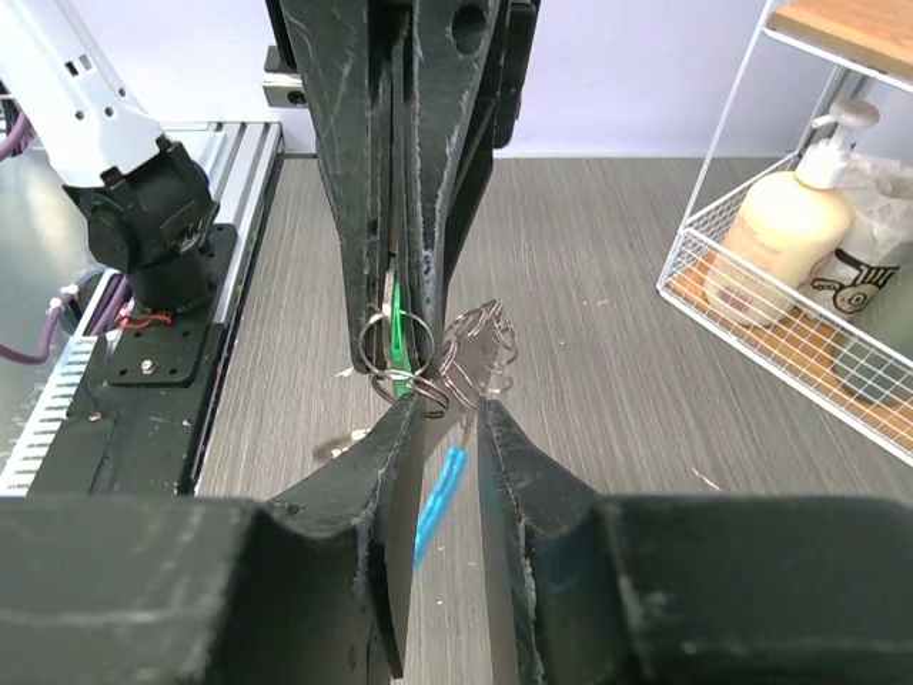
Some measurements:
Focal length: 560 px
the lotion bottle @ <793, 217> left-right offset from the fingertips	253mm to the right
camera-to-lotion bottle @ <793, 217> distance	415mm
